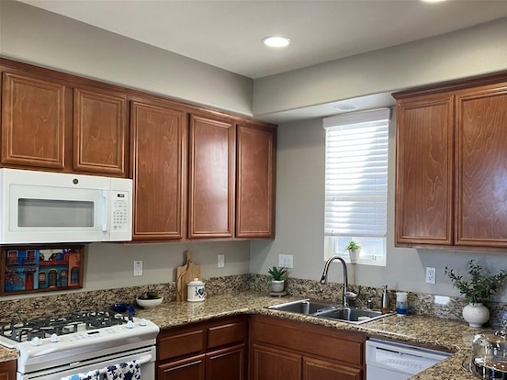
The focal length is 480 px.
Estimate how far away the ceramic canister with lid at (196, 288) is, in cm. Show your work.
Edges: (196, 277), (196, 302)
Real size: about 18.6 cm
Size in pixels = 302 - 277 = 25 px
Distance from the camera = focal length * real size / size in pixels = 480 * 18.6 / 25 = 357.1 cm
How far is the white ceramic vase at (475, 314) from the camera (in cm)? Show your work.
Edges: (462, 315), (489, 315)
Real size: about 16.3 cm
Size in pixels = 489 - 462 = 27 px
Distance from the camera = focal length * real size / size in pixels = 480 * 16.3 / 27 = 289.8 cm
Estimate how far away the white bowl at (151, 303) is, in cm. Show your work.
Edges: (136, 302), (162, 301)
Real size: about 18.4 cm
Size in pixels = sqrt((162 - 136)^2 + (302 - 301)^2) = 26 px
Distance from the camera = focal length * real size / size in pixels = 480 * 18.4 / 26 = 339.7 cm
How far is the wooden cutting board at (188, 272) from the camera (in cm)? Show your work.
Edges: (186, 250), (186, 300)
Real size: about 38.8 cm
Size in pixels = 300 - 250 = 50 px
Distance from the camera = focal length * real size / size in pixels = 480 * 38.8 / 50 = 372.5 cm
